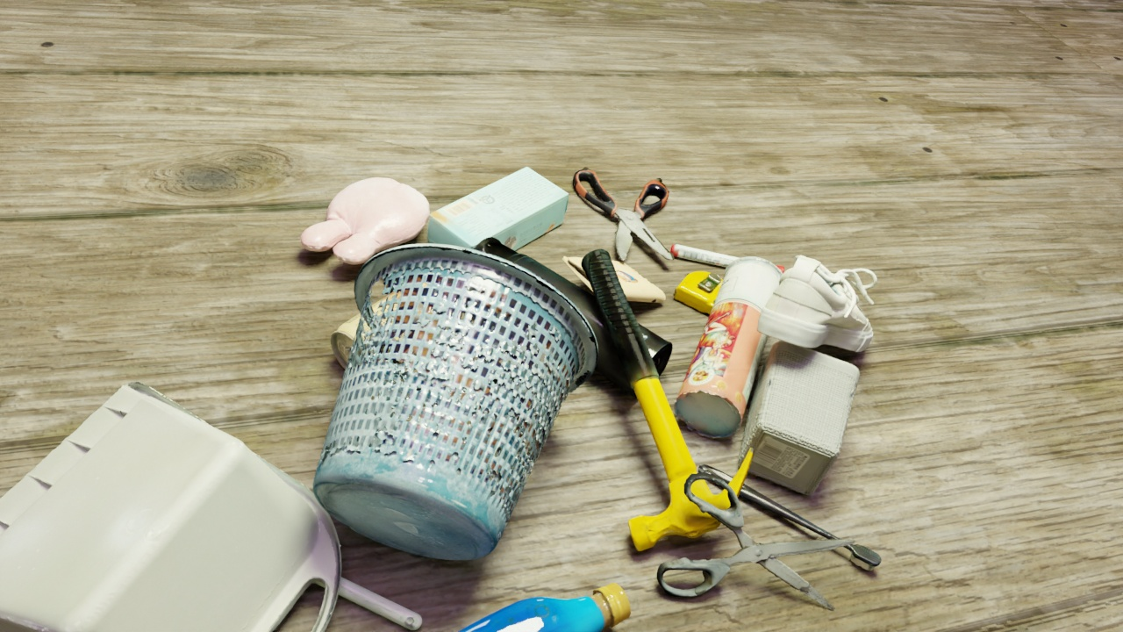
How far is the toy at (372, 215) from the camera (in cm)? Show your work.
Opposite edges: (305, 249), (422, 193)
True size parallel to the image plane ≈ 15.2 cm
Size in pixels = √((422 − 305)² + (249 − 193)²) = 130 px
Focal length ≈ 810 px
Distance = focal length × true size ÷ size in pixels = 810 × 15.2 ÷ 130 = 94.7 cm
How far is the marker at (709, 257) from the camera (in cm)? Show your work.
Opposite edges: (670, 249), (733, 262)
True size parallel to the image plane ≈ 8.3 cm
Size in pixels = √((733 − 670)² + (262 − 249)²) = 64 px
Distance = focal length × true size ÷ size in pixels = 810 × 8.3 ÷ 64 = 105.0 cm
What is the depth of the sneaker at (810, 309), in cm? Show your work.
Opposite edges: (761, 311), (873, 335)
True size parallel to the image plane ≈ 12.2 cm
Size in pixels = √((873 − 761)² + (335 − 311)²) = 115 px
Distance = focal length × true size ÷ size in pixels = 810 × 12.2 ÷ 115 = 85.9 cm
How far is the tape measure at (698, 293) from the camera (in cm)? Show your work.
Opposite edges: (704, 270), (690, 307)
True size parallel to the image plane ≈ 4.7 cm
Size in pixels = √((704 − 690)² + (307 − 270)²) = 40 px
Distance = focal length × true size ÷ size in pixels = 810 × 4.7 ÷ 40 = 95.2 cm
